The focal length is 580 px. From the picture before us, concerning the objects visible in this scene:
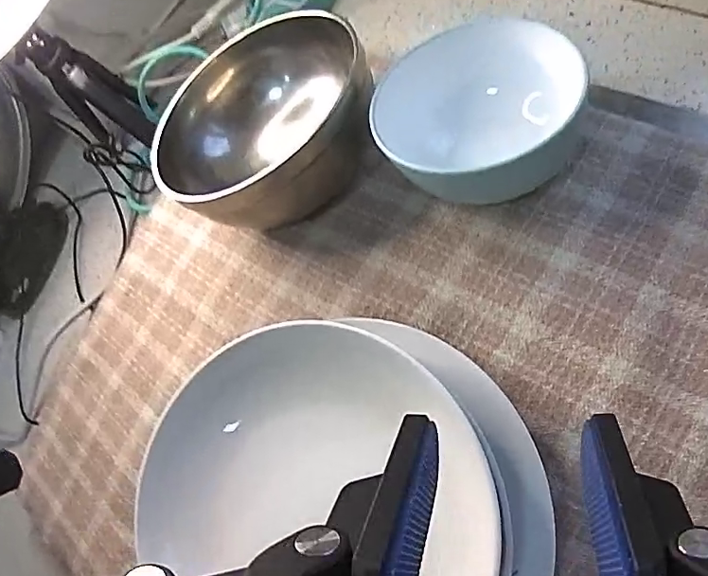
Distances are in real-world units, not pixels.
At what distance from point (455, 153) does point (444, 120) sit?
0.069 feet

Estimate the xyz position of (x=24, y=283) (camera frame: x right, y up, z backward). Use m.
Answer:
(-0.365, 0.003, -0.566)

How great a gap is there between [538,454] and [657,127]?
193 millimetres

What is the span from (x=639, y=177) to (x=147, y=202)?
406 mm

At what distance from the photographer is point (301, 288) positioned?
0.341 meters

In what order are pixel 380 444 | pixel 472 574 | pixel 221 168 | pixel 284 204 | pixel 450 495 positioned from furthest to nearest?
pixel 221 168 > pixel 284 204 > pixel 380 444 > pixel 450 495 > pixel 472 574

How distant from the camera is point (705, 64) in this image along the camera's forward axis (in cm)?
31.4

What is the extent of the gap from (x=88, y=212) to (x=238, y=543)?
42.7 centimetres

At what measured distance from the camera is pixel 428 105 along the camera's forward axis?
304 millimetres

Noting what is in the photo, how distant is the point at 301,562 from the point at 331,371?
19.5cm

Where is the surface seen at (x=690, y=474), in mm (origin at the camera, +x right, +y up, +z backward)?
(134, -79, -202)

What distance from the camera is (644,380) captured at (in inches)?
9.01

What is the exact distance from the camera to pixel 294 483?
280 millimetres

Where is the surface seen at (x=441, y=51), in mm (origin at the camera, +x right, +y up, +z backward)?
(44, 131, -303)

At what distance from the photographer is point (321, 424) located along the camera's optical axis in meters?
0.288

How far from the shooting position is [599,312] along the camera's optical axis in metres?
0.252

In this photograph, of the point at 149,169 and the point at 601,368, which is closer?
the point at 601,368

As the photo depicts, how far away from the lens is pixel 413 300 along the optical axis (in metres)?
0.301

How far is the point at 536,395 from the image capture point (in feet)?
0.822

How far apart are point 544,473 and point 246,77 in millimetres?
306

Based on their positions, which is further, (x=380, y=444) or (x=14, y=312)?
(x=14, y=312)

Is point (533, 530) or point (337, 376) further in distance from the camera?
point (337, 376)

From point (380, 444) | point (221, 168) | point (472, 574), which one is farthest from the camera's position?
point (221, 168)
